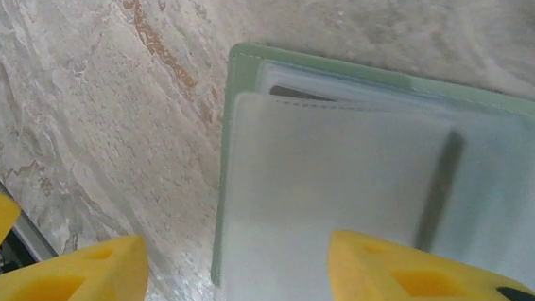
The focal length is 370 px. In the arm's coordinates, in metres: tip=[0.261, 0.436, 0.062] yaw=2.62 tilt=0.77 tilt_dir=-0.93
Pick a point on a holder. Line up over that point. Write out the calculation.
Holder: at (232, 167)
Where the gripper would land: (309, 205)
Error right in the picture ≈ -0.037 m
Error up in the picture ≈ 0.005 m
Picture right, in the arm's axes = (cos(yaw), sin(yaw)) = (cos(2.62), sin(2.62)) = (-0.867, 0.498)
Picture up, in the arm's axes = (-sin(yaw), cos(yaw)) = (-0.498, -0.867)
Move = error right * picture right + error up * picture up = -0.037 * (-0.867, 0.498) + 0.005 * (-0.498, -0.867) = (0.030, -0.023) m
New position = tip + move = (0.261, 0.436) + (0.030, -0.023) = (0.291, 0.413) m
Length of the move = sqrt(0.030^2 + (-0.023)^2) = 0.038 m
Lined up to begin with (within 0.02 m)? 0.038 >= 0.02, so no
